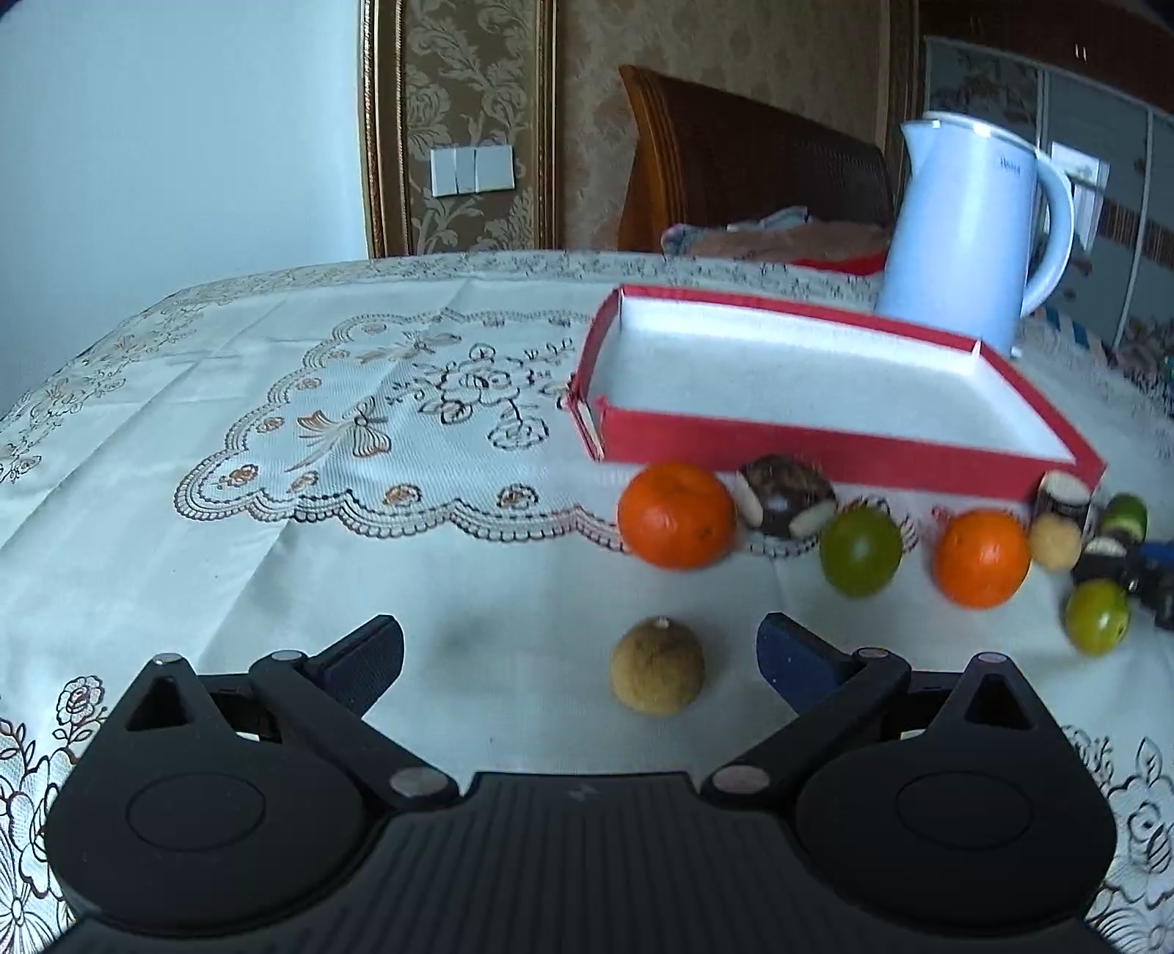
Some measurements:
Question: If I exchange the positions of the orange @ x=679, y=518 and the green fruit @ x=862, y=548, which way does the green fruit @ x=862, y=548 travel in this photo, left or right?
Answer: left

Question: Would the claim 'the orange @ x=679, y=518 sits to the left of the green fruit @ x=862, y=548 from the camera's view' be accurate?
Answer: yes

